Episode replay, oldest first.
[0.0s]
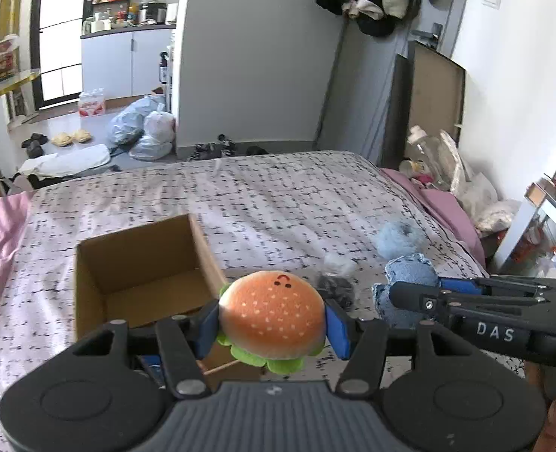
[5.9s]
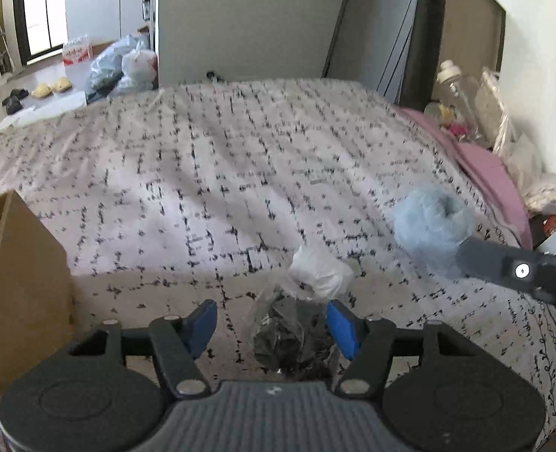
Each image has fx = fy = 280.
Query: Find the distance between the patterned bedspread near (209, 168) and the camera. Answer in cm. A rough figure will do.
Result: Roughly 31 cm.
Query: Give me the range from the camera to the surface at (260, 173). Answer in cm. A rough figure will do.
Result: Roughly 31 cm.
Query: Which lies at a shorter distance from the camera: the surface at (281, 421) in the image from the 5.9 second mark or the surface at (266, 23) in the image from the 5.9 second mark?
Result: The surface at (281, 421) in the image from the 5.9 second mark.
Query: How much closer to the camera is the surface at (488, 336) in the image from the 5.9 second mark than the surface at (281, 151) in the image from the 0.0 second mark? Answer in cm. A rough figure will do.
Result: 156 cm.
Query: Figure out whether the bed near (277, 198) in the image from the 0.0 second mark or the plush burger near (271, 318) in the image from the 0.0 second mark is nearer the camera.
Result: The plush burger.
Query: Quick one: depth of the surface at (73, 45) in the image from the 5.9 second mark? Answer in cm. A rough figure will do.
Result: Roughly 142 cm.
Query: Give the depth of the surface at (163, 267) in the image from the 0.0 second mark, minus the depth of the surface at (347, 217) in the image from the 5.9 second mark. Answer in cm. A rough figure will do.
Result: 6 cm.
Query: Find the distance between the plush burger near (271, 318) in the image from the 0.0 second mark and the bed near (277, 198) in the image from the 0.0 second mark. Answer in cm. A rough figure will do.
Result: Roughly 47 cm.
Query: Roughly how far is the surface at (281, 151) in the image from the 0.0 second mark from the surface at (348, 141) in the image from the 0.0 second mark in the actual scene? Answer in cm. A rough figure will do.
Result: Roughly 44 cm.
